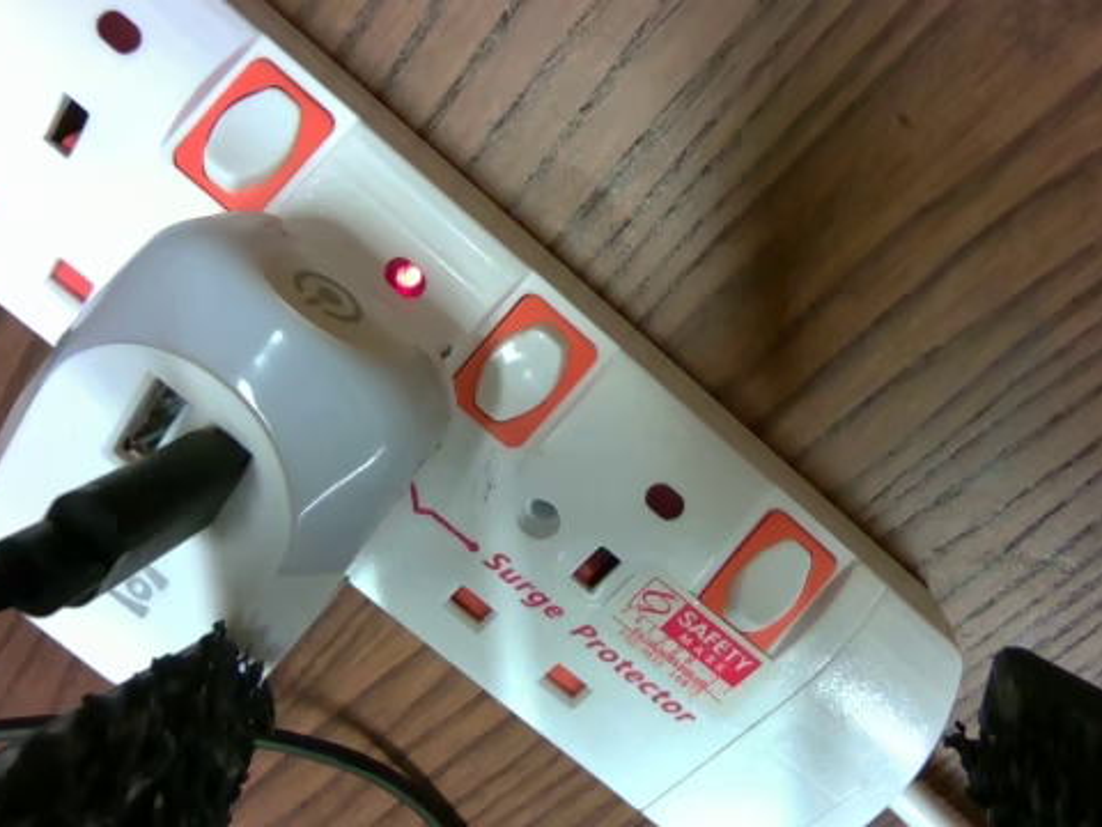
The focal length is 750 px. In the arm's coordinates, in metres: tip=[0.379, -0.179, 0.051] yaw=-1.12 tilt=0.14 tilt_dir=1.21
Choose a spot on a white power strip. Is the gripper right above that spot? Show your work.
White power strip: at (614, 559)
Spot straight below the gripper: (643, 561)
Gap right in the picture ≈ -0.004 m
Gap up in the picture ≈ 0.000 m
Picture right, in the arm's axes = (cos(yaw), sin(yaw)) = (cos(-1.12), sin(-1.12)) = (0.436, -0.900)
Picture up, in the arm's axes = (-sin(yaw), cos(yaw)) = (0.900, 0.436)
Move = gap right * picture right + gap up * picture up = -0.004 * (0.436, -0.900) + 0.000 * (0.900, 0.436) = (-0.002, 0.004) m
Target = tip + move = (0.379, -0.179) + (-0.002, 0.004) = (0.377, -0.175) m
Distance to move = sqrt((-0.002)^2 + 0.004^2) = 0.004 m
Lined up (within 0.02 m)? 0.004 < 0.02, so yes
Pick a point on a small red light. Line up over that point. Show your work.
Small red light: at (405, 274)
Spot straight below the gripper: (643, 561)
Gap right in the picture ≈ -0.038 m
Gap up in the picture ≈ 0.046 m
Picture right, in the arm's axes = (cos(yaw), sin(yaw)) = (cos(-1.12), sin(-1.12)) = (0.436, -0.900)
Picture up, in the arm's axes = (-sin(yaw), cos(yaw)) = (0.900, 0.436)
Move = gap right * picture right + gap up * picture up = -0.038 * (0.436, -0.900) + 0.046 * (0.900, 0.436) = (0.025, 0.054) m
Target = tip + move = (0.379, -0.179) + (0.025, 0.054) = (0.404, -0.125) m
Distance to move = sqrt(0.025^2 + 0.054^2) = 0.060 m
Lined up to begin with (within 0.02 m)? 0.060 >= 0.02, so no
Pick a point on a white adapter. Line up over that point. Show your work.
White adapter: at (226, 341)
Spot straight below the gripper: (643, 561)
Gap right in the picture ≈ -0.046 m
Gap up in the picture ≈ 0.043 m
Picture right, in the arm's axes = (cos(yaw), sin(yaw)) = (cos(-1.12), sin(-1.12)) = (0.436, -0.900)
Picture up, in the arm's axes = (-sin(yaw), cos(yaw)) = (0.900, 0.436)
Move = gap right * picture right + gap up * picture up = -0.046 * (0.436, -0.900) + 0.043 * (0.900, 0.436) = (0.019, 0.060) m
Target = tip + move = (0.379, -0.179) + (0.019, 0.060) = (0.398, -0.119) m
Distance to move = sqrt(0.019^2 + 0.060^2) = 0.063 m
Lined up to begin with (within 0.02 m)? 0.063 >= 0.02, so no
